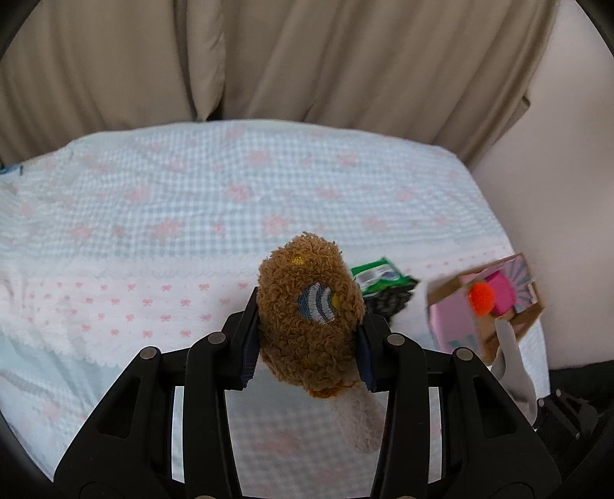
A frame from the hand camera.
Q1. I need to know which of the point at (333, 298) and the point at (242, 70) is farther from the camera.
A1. The point at (242, 70) is the farther one.

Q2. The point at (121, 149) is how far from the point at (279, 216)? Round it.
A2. It's about 18 inches.

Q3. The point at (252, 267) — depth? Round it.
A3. The camera is 14 inches from the point at (252, 267).

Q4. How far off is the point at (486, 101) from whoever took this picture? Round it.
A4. It's about 24 inches away.

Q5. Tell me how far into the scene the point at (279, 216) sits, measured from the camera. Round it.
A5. Somewhere near 17 inches.

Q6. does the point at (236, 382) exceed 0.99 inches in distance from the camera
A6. Yes.

